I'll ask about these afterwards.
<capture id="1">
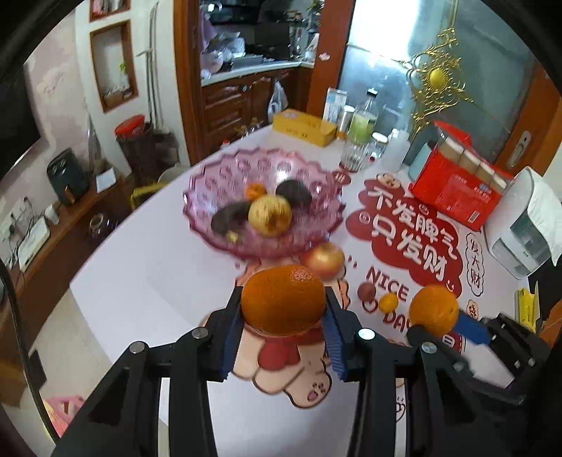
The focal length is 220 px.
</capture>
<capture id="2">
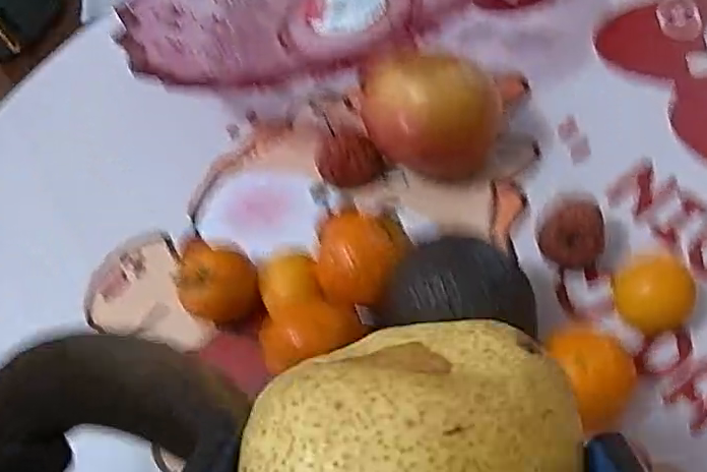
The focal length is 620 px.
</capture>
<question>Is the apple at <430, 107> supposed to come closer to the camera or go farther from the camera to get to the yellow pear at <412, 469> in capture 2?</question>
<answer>closer</answer>
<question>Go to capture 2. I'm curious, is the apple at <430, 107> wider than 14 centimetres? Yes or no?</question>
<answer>no</answer>
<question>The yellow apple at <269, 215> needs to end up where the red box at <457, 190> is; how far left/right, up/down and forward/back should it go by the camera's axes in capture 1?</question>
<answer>right: 47.8 centimetres, then up: 9.0 centimetres, then forward: 7.7 centimetres</answer>
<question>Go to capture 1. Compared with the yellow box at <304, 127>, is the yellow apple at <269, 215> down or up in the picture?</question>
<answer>down</answer>
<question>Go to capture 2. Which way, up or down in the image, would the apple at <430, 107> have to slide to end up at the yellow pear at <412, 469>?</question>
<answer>down</answer>
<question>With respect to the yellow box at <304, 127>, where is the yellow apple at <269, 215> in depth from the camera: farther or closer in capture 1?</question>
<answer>closer</answer>
